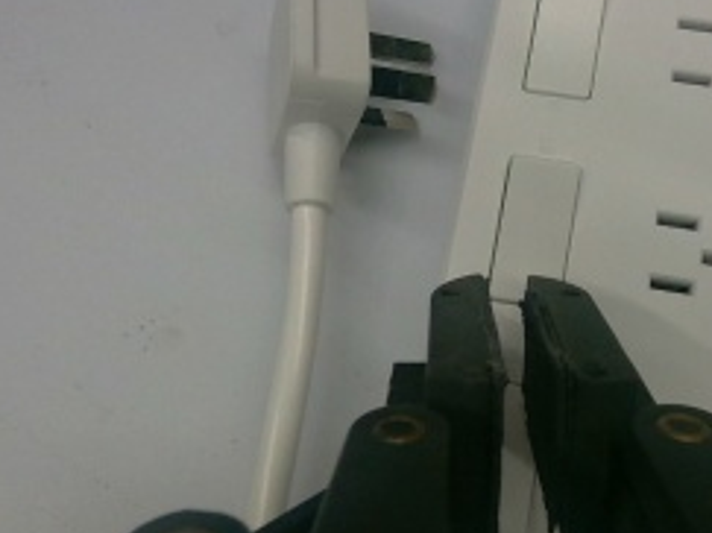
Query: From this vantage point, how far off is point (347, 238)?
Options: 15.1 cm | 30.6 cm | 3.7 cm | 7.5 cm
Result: 15.1 cm
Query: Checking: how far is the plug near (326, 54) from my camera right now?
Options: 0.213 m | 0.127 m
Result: 0.127 m
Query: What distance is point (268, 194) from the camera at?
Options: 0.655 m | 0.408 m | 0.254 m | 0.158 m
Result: 0.158 m
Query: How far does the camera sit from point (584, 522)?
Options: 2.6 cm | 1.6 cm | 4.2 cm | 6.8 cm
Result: 6.8 cm
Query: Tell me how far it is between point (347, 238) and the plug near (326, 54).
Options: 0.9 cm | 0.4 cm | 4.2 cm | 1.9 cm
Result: 4.2 cm
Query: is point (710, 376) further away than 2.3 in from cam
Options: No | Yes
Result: Yes
